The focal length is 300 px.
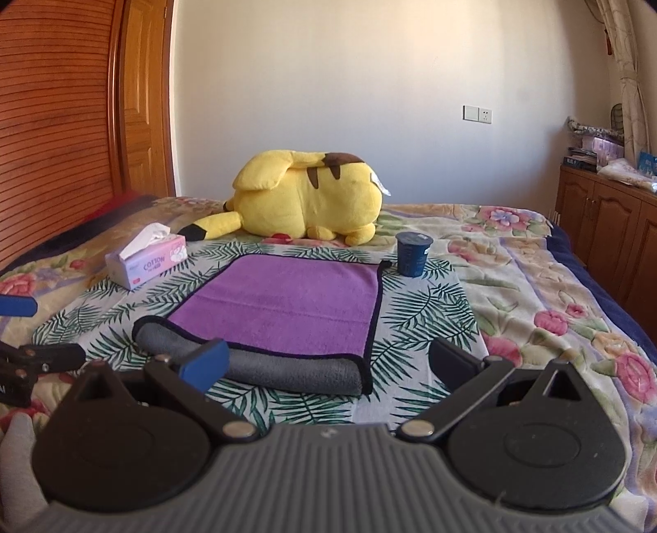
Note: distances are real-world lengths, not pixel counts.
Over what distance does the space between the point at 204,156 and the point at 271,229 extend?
4.587 feet

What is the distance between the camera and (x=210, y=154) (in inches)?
69.01

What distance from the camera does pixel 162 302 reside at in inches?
16.34

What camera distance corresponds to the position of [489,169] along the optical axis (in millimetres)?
1476

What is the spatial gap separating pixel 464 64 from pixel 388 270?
1457mm

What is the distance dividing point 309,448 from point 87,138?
3.590 ft

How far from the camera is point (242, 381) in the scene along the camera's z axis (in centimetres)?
29.3

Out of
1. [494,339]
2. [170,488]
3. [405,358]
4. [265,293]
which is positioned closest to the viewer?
[170,488]

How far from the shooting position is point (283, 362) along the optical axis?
31.0 cm

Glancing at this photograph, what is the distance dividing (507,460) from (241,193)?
751 mm

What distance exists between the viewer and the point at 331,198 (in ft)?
2.29

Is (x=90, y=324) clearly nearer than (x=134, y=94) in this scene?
Yes

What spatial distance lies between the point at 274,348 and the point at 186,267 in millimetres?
310

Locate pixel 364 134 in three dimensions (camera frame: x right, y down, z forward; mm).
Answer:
(185, -736, 1547)

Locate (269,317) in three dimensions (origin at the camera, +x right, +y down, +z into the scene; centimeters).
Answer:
(-8.2, 6.5, 39.9)

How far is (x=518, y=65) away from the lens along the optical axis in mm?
1167

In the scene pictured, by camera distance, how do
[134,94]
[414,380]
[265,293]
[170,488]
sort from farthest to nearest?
[134,94] > [265,293] > [414,380] > [170,488]

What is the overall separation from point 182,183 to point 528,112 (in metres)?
2.23

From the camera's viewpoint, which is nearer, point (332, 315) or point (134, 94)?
point (332, 315)

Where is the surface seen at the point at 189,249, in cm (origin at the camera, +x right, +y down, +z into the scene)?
(-30.7, -4.1, 61.2)

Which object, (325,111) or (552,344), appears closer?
(552,344)

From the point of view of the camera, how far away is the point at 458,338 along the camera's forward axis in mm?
365

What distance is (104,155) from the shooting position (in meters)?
0.77
